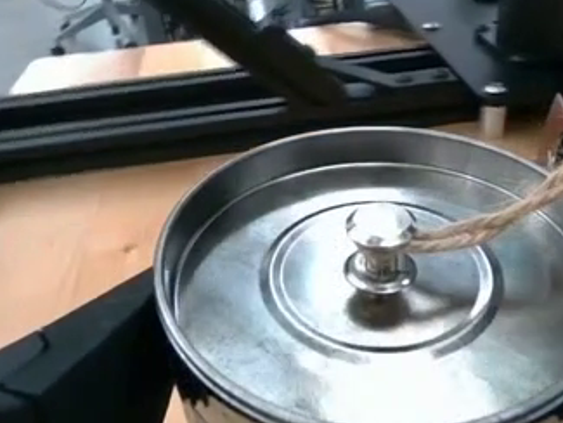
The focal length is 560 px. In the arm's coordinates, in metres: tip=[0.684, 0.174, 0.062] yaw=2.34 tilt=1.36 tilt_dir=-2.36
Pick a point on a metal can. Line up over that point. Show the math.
Metal can: at (388, 368)
Spot straight below the gripper: (384, 286)
Gap right in the picture ≈ -0.001 m
Gap up in the picture ≈ -0.027 m
Picture right, in the arm's axes = (cos(yaw), sin(yaw)) = (cos(2.34), sin(2.34)) = (-0.696, 0.718)
Picture up, in the arm's axes = (-sin(yaw), cos(yaw)) = (-0.718, -0.696)
Move = gap right · picture right + gap up · picture up = -0.001 · (-0.696, 0.718) + (-0.027) · (-0.718, -0.696) = (0.020, 0.018) m
New position = tip + move = (0.684, 0.174) + (0.020, 0.018) = (0.704, 0.192) m
Distance to move = √(0.020² + 0.018²) = 0.027 m
Lined up before moving (within 0.02 m)? 0.027 ≥ 0.02, so no
